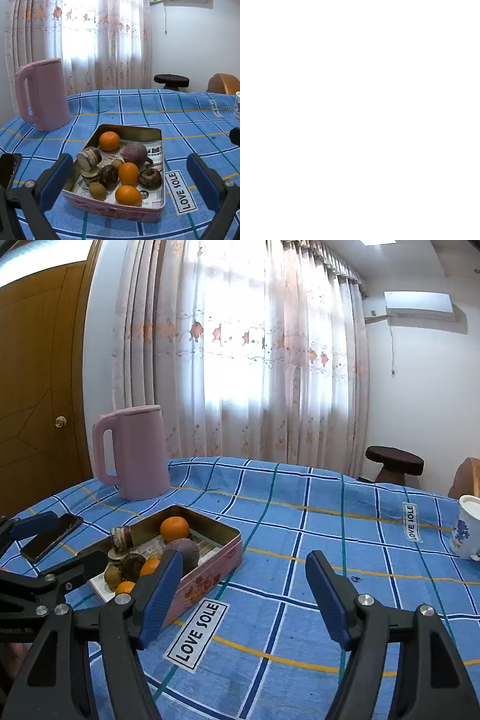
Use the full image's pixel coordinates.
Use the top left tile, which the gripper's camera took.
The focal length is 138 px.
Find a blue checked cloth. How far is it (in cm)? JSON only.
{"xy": [133, 107], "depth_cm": 49.1}
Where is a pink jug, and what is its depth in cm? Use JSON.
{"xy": [43, 101], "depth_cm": 34.2}
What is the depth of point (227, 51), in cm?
183.0
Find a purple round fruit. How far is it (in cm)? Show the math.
Location: (135, 153)
Opposite edges: (129, 142), (141, 166)
Apparent size = √((141 − 129)² + (166 − 142)²) = 27 px
Actual size ≈ 5.0 cm
Depth = focal length × actual size ÷ apparent size = 138 × 5.0 ÷ 27 = 25.6 cm
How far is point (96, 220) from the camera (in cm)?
15.2
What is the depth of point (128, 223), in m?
0.152
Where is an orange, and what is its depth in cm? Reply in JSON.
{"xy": [109, 140], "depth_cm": 29.1}
